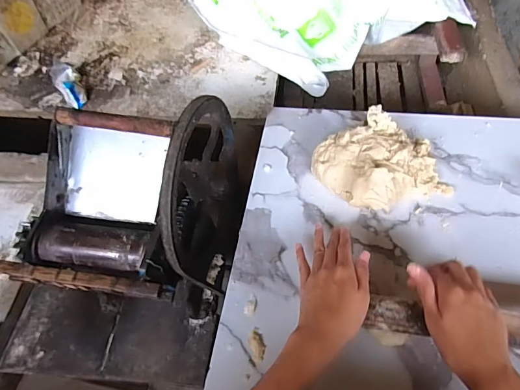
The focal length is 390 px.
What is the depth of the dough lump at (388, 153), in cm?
54.2
